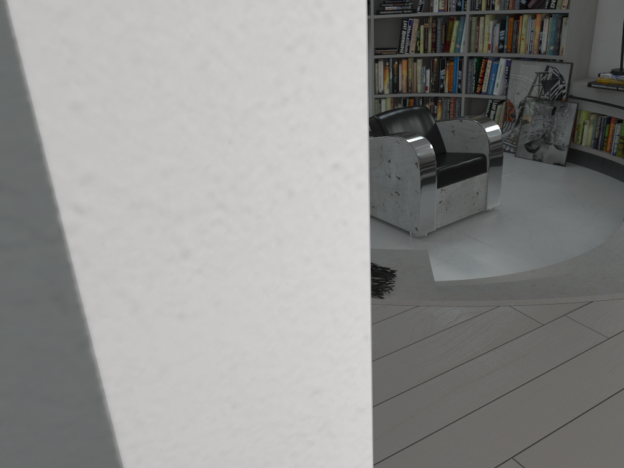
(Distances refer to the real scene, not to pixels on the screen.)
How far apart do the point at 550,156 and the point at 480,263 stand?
2143 mm

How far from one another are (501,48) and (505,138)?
0.84 m

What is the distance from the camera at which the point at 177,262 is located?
265 millimetres

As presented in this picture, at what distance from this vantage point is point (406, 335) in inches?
57.7

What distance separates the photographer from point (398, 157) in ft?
11.5

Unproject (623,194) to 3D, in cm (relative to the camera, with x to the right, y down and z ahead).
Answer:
(234, -30, 413)

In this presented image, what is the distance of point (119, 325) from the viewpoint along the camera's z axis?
261 mm

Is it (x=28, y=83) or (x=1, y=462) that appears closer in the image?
(x=28, y=83)

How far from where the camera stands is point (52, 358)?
0.82 feet

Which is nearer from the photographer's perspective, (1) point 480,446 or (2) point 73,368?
(2) point 73,368

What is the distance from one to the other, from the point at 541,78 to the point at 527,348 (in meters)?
4.11

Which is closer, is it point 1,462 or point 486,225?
point 1,462

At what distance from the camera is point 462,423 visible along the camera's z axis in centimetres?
117

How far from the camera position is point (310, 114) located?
0.90 feet

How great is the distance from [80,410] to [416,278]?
1891 millimetres

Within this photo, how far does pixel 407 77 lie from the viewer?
18.2ft

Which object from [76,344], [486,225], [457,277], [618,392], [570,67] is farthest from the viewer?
[570,67]

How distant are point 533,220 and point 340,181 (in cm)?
380

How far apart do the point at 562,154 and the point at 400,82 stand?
1.74 m

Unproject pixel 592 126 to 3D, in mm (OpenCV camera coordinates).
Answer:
(2373, -910, 4625)

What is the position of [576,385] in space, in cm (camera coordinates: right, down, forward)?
(60, 34, 125)

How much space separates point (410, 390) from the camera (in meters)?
1.27

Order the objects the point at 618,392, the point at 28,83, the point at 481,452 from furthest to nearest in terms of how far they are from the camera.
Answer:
the point at 618,392 → the point at 481,452 → the point at 28,83
